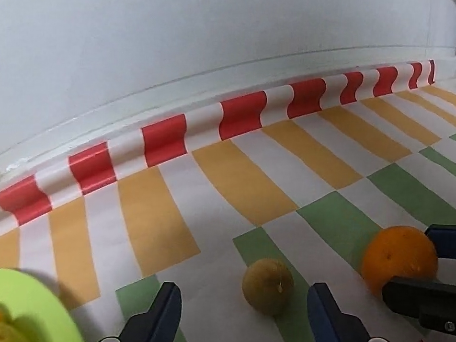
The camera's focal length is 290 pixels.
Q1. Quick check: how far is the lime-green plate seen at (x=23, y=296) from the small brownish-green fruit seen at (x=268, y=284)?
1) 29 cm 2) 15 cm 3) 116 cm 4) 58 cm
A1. 2

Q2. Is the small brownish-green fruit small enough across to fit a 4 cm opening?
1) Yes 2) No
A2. 1

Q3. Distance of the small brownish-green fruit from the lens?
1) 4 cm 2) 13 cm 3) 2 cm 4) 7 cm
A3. 2

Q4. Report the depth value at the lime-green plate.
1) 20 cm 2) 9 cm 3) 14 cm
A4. 3

